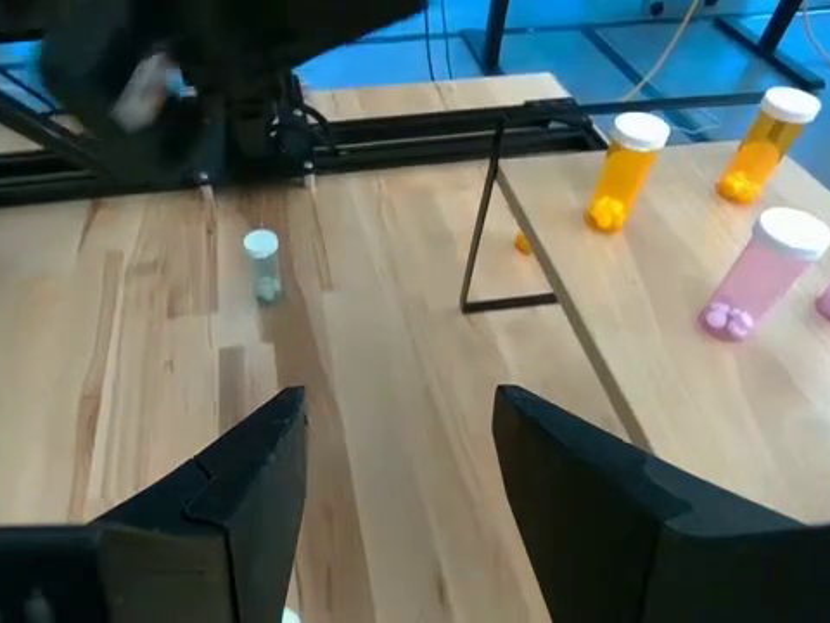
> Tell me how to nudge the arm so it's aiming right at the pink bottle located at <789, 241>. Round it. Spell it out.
sixteen centimetres to the right and zero centimetres up
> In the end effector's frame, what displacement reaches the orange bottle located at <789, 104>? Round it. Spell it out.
twenty-two centimetres to the right, five centimetres up and twenty-two centimetres forward
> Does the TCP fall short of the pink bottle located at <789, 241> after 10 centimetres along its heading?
yes
